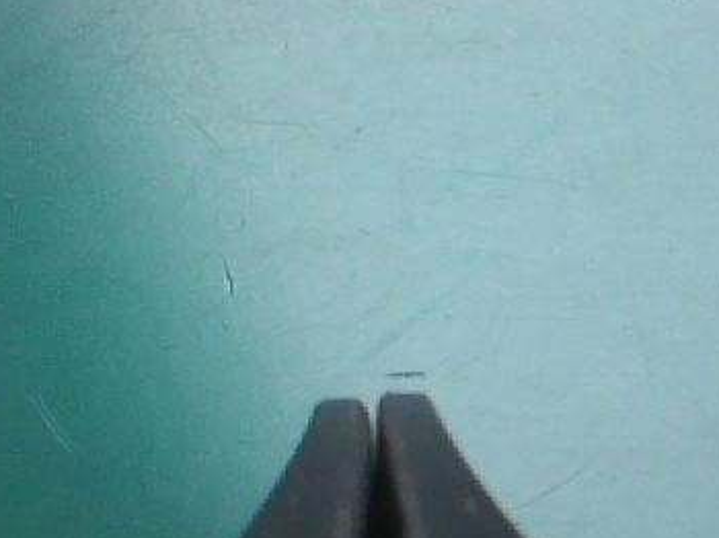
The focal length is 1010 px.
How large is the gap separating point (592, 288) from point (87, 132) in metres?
0.140

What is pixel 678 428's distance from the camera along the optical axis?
0.248 m

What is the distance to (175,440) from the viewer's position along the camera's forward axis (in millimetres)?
248

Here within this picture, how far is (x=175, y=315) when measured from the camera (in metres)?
0.257

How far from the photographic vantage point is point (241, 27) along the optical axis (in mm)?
283

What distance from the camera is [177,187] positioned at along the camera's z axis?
0.880ft

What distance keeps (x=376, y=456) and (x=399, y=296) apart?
0.517 ft

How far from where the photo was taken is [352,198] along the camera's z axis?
267 millimetres

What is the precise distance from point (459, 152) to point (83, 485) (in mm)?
126

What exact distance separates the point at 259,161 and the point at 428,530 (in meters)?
0.193

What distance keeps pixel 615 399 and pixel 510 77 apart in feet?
0.300

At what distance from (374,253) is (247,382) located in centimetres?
4.6

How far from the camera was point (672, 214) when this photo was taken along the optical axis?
264 mm

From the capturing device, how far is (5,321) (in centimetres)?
25.7

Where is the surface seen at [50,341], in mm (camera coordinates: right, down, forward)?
(-77, 18, 256)

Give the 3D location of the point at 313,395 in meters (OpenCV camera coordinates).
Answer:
(-0.011, 0.031, 0.251)

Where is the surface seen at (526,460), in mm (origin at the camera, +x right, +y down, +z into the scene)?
(40, 46, 246)

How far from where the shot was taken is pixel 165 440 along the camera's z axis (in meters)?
0.248
